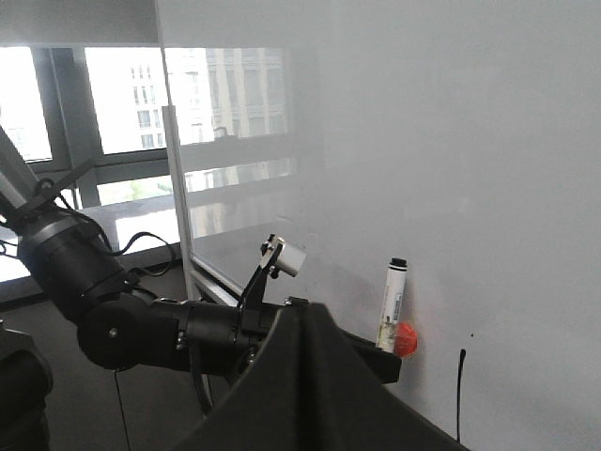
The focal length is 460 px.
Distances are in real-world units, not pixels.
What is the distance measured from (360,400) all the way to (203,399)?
301 mm

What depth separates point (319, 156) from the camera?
0.496m

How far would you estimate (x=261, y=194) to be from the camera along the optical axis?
0.638 metres

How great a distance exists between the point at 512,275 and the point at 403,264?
0.093m

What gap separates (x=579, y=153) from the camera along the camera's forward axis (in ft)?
0.864

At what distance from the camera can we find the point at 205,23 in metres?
0.696

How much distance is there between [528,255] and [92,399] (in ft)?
3.171

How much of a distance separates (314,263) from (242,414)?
477 mm

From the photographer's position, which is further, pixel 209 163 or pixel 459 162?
pixel 209 163

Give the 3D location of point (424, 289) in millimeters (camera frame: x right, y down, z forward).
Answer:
(103, 63, 391)

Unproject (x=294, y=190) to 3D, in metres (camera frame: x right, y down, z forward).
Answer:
(-0.012, -0.031, 0.557)

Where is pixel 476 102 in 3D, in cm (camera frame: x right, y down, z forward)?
(11.8, -7.7, 31.5)

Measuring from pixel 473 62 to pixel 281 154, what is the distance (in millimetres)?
296

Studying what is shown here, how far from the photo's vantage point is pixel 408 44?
1.180ft

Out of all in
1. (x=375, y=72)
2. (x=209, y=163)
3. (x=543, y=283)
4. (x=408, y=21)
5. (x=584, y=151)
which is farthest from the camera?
(x=209, y=163)

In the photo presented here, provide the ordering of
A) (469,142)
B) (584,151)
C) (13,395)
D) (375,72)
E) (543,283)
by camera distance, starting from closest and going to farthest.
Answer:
1. (584,151)
2. (543,283)
3. (469,142)
4. (375,72)
5. (13,395)

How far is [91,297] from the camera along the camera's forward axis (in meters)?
0.340

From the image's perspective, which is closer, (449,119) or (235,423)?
(235,423)

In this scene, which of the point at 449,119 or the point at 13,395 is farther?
the point at 13,395

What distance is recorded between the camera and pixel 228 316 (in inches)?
14.58

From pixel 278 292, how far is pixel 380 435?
587mm

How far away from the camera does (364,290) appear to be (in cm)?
46.7

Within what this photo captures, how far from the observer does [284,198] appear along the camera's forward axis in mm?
583
